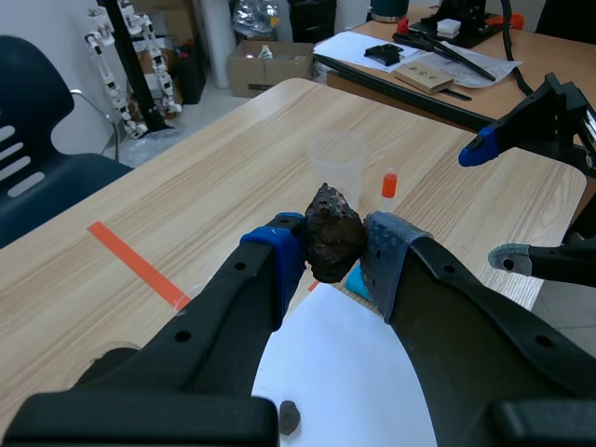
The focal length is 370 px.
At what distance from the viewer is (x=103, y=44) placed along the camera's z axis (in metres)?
1.54

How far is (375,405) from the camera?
341 mm

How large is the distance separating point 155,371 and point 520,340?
0.234ft

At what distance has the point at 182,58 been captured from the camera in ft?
6.49

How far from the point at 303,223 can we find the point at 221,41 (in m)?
2.24

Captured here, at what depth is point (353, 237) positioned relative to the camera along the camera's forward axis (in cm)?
14.0

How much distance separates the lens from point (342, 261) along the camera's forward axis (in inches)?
5.52

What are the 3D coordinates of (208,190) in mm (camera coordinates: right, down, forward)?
(-142, -61, 560)

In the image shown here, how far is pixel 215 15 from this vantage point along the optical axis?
76.79 inches

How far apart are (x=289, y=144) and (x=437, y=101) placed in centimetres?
31.8

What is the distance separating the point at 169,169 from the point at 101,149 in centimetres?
134.8

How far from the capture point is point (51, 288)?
44.7 cm

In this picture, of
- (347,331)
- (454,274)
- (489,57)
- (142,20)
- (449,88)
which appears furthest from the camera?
(142,20)

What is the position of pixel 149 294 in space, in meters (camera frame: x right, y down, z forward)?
(-0.181, 0.077, 0.435)

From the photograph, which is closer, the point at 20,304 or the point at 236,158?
the point at 20,304

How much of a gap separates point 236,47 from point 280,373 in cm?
217.1

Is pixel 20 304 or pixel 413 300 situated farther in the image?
pixel 20 304

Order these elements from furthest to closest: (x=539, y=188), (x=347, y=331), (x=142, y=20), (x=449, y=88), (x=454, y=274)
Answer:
1. (x=142, y=20)
2. (x=449, y=88)
3. (x=539, y=188)
4. (x=347, y=331)
5. (x=454, y=274)

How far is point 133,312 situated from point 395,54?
0.79 metres

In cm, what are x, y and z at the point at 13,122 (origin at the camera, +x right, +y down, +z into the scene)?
(-74.8, -28.1, 94.2)

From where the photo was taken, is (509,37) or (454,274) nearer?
(454,274)

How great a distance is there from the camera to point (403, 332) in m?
0.12

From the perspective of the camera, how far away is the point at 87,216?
53.0 centimetres
